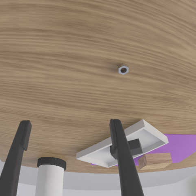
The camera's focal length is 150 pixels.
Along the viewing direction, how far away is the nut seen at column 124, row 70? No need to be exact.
20 cm
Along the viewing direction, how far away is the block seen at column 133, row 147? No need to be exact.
32 cm
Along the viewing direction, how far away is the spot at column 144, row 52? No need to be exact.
18 cm
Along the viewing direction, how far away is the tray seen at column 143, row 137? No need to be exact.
33 cm
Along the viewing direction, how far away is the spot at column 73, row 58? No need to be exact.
18 cm
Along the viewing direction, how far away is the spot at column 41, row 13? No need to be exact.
14 cm
